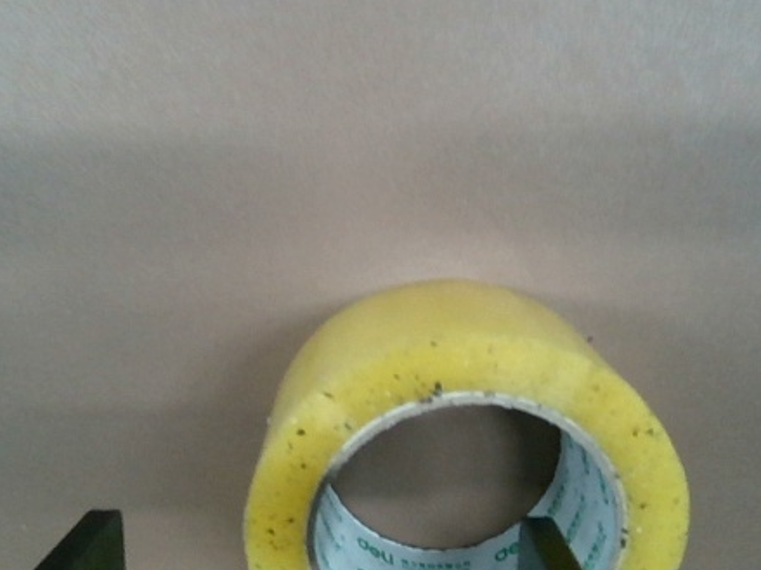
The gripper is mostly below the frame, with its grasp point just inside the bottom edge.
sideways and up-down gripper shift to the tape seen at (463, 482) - 4 cm to the right, 0 cm up
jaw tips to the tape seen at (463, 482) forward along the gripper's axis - 5 cm
